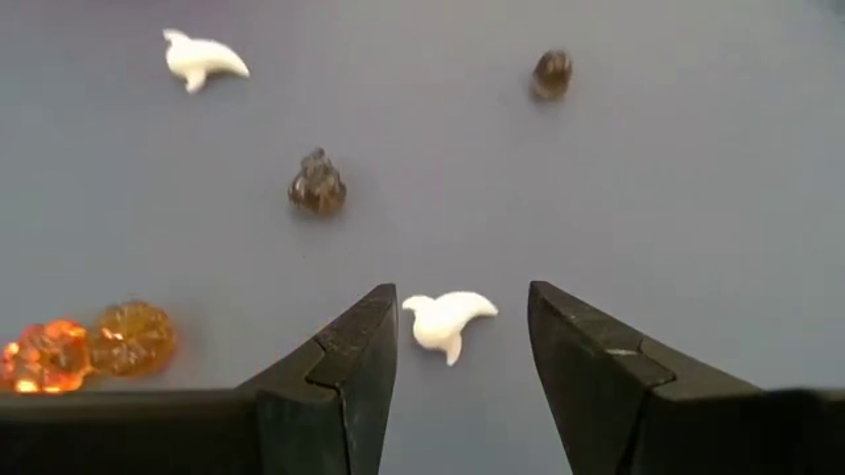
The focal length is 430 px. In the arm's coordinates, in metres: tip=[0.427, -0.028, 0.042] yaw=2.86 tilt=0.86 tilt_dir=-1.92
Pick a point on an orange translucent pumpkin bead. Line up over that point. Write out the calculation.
Orange translucent pumpkin bead: pixel (134, 337)
Where the gripper would land: (442, 349)
Gap right in the picture: about -0.095 m
Gap up in the picture: about 0.000 m
Picture right, in the arm's axes = (cos(yaw), sin(yaw)) = (cos(2.86), sin(2.86)) = (-0.961, 0.278)
Picture up, in the arm's axes = (-sin(yaw), cos(yaw)) = (-0.278, -0.961)
Move = gap right * picture right + gap up * picture up = -0.095 * (-0.961, 0.278) + 0.000 * (-0.278, -0.961) = (0.091, -0.026) m
New position = tip + move = (0.427, -0.028) + (0.091, -0.026) = (0.518, -0.054) m
Length of the move = sqrt(0.091^2 + (-0.026)^2) = 0.095 m
Lined up to begin with (within 0.02 m)? 0.095 >= 0.02, so no
